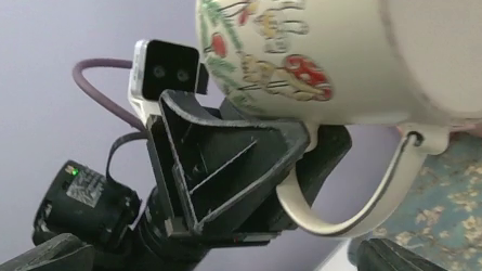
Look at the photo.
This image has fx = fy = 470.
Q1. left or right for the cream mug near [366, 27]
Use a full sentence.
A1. With the gripper as reference, the cream mug near [366, 27] sits to the right.

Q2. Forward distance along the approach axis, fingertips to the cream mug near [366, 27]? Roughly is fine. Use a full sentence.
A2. For the fingertips to be even with the cream mug near [366, 27], the arm must advance 5 centimeters.

